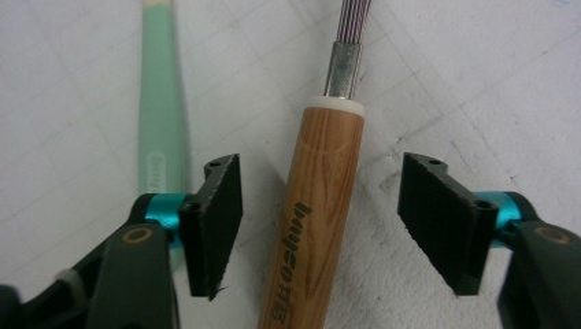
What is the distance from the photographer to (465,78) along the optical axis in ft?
0.367

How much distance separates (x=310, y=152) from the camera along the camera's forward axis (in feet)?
0.304

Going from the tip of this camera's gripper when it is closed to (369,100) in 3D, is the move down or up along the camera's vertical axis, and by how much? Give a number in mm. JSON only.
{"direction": "up", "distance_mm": 33}

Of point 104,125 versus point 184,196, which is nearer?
point 184,196

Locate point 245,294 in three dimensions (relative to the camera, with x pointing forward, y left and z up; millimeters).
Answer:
(109, 16, -48)

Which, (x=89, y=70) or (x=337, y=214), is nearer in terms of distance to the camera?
(x=337, y=214)

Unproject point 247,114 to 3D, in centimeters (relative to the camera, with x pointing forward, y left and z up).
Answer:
(11.6, 1.6, 2.0)

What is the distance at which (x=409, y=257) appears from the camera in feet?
0.352

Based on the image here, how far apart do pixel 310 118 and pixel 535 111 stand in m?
0.086

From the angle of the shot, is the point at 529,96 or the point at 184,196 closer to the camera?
the point at 184,196

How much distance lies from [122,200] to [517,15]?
0.168 metres

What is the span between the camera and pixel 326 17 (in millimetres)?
117

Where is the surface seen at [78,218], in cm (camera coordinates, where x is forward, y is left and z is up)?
(11.5, 8.3, -2.1)

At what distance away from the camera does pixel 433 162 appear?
0.085m

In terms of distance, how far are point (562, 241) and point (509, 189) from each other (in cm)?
5.4

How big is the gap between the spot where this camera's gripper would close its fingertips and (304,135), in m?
0.025

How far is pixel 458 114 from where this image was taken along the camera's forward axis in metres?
0.111

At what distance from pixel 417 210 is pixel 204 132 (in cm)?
8.0

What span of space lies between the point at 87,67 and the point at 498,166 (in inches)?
6.50

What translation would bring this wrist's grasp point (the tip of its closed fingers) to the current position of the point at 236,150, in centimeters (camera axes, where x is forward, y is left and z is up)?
(0.2, 3.0, 1.4)

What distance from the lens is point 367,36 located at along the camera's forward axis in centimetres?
11.6

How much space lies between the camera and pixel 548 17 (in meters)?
0.112

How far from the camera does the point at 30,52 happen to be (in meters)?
0.123

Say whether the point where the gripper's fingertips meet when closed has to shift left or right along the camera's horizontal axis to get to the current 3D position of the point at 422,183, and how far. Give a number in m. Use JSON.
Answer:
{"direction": "right", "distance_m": 0.027}

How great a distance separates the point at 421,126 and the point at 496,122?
0.091 feet
